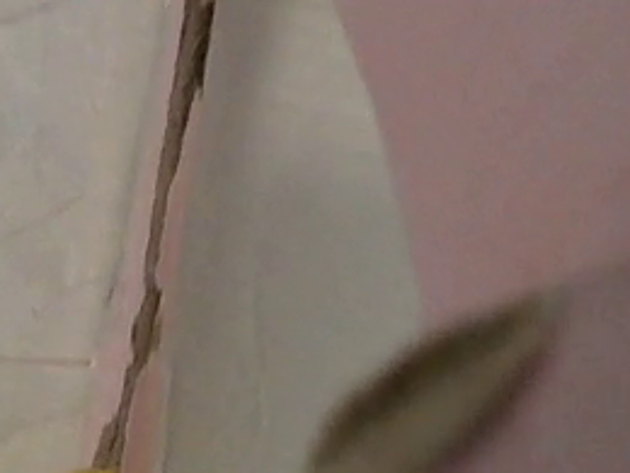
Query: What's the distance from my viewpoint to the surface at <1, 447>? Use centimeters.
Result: It's 12.4 centimeters away.
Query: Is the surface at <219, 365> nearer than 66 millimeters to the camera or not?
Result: no
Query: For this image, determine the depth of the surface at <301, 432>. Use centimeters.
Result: Estimated at 14.0 centimeters.
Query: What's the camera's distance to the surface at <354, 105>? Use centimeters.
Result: 14.7 centimeters.
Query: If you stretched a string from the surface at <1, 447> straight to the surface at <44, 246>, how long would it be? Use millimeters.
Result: Somewhere around 27 millimeters.
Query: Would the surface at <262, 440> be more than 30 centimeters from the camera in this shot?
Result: no
